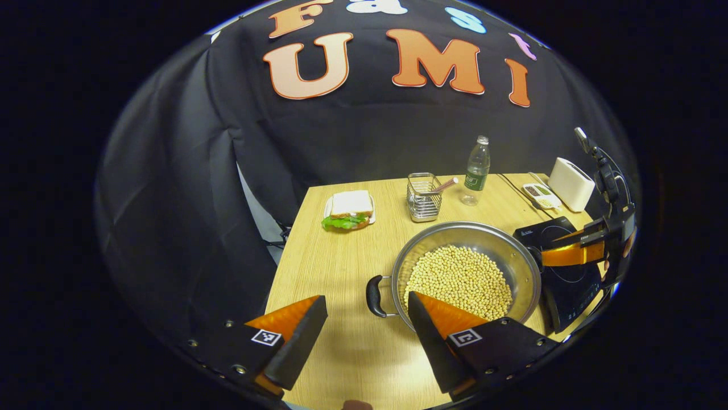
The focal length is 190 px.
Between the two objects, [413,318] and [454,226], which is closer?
[413,318]

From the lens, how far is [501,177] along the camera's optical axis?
1.894ft

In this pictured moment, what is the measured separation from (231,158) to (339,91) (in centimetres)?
46.0

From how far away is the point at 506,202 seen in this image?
453 millimetres

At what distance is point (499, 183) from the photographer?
542mm

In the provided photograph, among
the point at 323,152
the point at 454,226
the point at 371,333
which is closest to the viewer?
the point at 371,333

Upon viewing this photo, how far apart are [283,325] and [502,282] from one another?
358 mm

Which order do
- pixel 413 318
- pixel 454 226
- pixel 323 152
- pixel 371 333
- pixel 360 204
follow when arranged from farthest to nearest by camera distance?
pixel 323 152 > pixel 360 204 > pixel 454 226 > pixel 371 333 > pixel 413 318

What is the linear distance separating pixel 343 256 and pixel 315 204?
0.24m

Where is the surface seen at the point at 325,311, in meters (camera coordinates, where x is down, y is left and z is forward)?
(0.107, 0.035, 0.134)

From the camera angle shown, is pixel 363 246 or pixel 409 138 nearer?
pixel 363 246

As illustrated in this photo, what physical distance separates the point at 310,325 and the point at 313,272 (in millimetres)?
257

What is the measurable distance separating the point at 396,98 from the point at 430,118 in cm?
14.2

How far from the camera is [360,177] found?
689mm

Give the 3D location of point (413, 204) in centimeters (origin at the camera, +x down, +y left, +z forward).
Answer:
(-0.6, -12.5, 44.2)

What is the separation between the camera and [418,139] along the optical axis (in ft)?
1.90

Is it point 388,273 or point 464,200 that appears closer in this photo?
point 388,273

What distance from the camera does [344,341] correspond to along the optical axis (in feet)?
0.69

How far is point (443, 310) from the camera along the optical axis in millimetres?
99

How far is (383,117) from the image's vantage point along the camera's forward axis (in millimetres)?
519

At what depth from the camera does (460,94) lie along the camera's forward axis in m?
0.42

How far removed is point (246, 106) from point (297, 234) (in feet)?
1.82

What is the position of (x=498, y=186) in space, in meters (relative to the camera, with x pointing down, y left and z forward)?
(-0.085, -0.498, 0.527)
